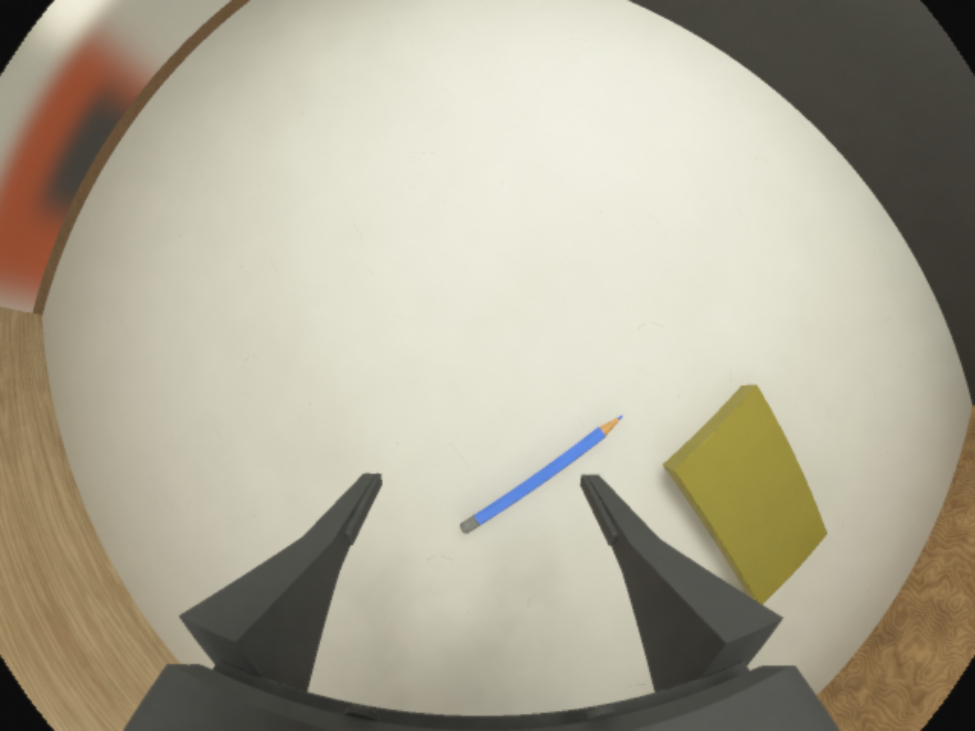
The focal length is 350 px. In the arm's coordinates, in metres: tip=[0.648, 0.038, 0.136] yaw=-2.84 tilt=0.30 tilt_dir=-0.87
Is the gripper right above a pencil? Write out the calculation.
Pencil: at (538, 477)
Spot straight below the gripper: (500, 440)
Offset right in the picture ≈ 0.026 m
Offset up in the picture ≈ -0.023 m
Picture right, in the arm's axes = (cos(yaw), sin(yaw)) = (cos(-2.84), sin(-2.84)) = (-0.955, -0.297)
Picture up, in the arm's axes = (-sin(yaw), cos(yaw)) = (0.297, -0.955)
Move = offset right × picture right + offset up × picture up = 0.026 × (-0.955, -0.297) + (-0.023) × (0.297, -0.955) = (-0.032, 0.014) m
Target = tip + move = (0.648, 0.038) + (-0.032, 0.014) = (0.616, 0.052) m
Distance to move = √((-0.032)² + 0.014²) = 0.035 m
Lined up (within 0.02 m)? 0.035 ≥ 0.02, so no
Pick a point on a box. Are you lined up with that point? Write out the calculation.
Box: at (750, 492)
Spot straight below the gripper: (500, 440)
Offset right in the picture ≈ 0.184 m
Offset up in the picture ≈ -0.042 m
Picture right, in the arm's axes = (cos(yaw), sin(yaw)) = (cos(-2.84), sin(-2.84)) = (-0.955, -0.297)
Picture up, in the arm's axes = (-sin(yaw), cos(yaw)) = (0.297, -0.955)
Move = offset right × picture right + offset up × picture up = 0.184 × (-0.955, -0.297) + (-0.042) × (0.297, -0.955) = (-0.188, -0.015) m
Target = tip + move = (0.648, 0.038) + (-0.188, -0.015) = (0.460, 0.023) m
Distance to move = √((-0.188)² + (-0.015)²) = 0.189 m
Lined up (within 0.02 m)? 0.189 ≥ 0.02, so no
